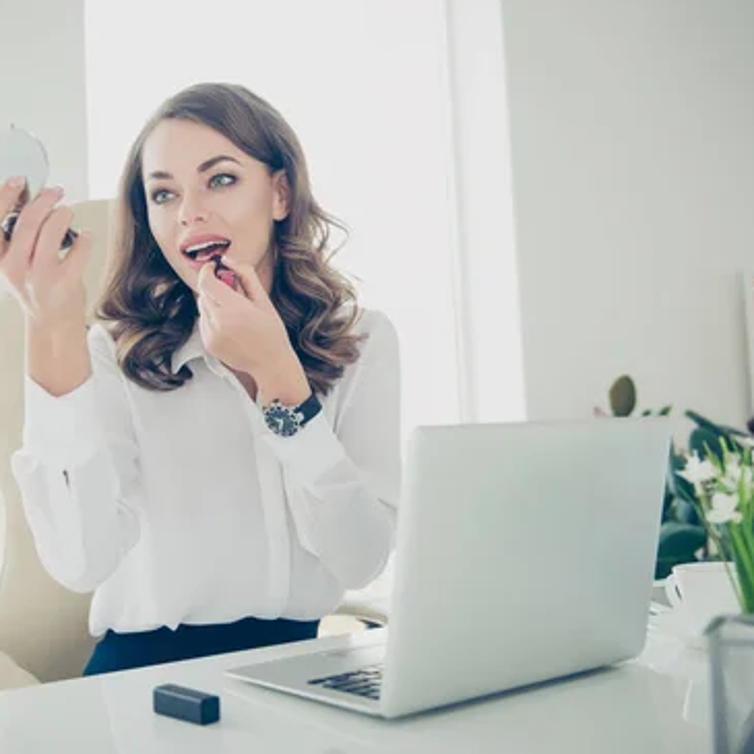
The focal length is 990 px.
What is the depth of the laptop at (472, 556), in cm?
72.3
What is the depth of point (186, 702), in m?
0.70
